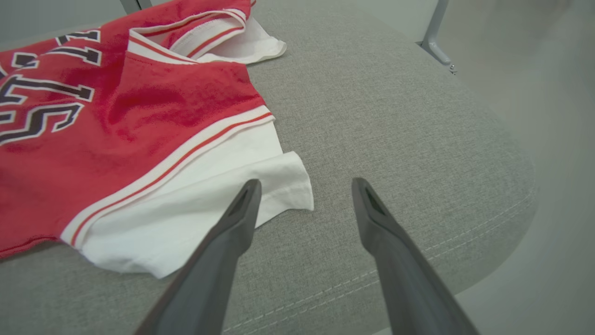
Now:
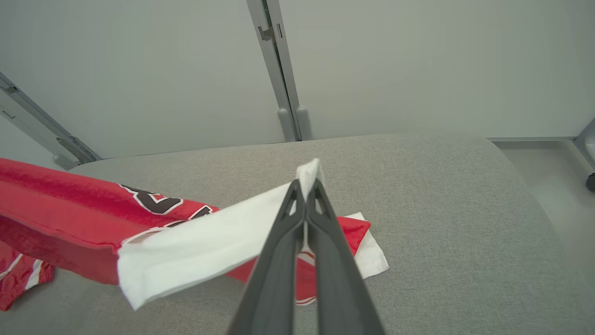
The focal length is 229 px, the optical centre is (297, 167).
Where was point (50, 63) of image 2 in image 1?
out of view
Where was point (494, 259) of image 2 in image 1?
[355, 42]
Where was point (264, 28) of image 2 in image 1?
out of view
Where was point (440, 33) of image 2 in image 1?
out of view
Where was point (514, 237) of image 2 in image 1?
[371, 30]
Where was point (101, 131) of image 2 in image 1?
out of view
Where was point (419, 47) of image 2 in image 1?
out of view
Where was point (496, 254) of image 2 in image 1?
[356, 39]
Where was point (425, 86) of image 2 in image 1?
out of view
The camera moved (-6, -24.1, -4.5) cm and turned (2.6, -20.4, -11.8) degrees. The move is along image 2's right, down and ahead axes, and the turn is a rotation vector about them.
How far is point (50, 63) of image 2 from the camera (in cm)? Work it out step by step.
In image 1: out of view, so can't triangulate
Estimated depth ≈ 72.1 cm
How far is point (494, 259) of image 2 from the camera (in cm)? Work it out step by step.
In image 1: (355, 42)
Lens distortion: too large to triangulate
Estimated depth ≈ 29.3 cm
